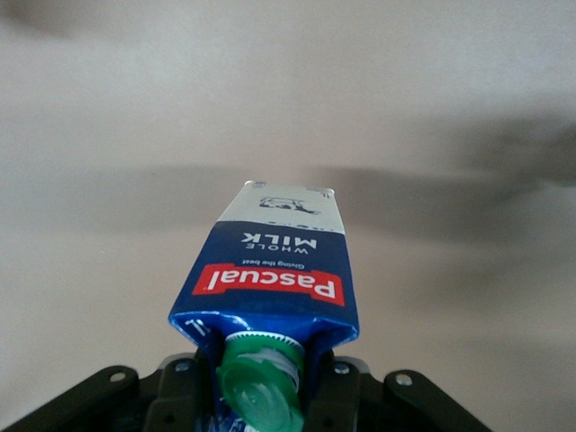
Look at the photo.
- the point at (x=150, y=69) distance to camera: 43 cm
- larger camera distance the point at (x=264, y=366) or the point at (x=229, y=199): The point at (x=229, y=199)
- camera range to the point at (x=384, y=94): 43 cm
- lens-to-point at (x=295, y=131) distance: 45 cm
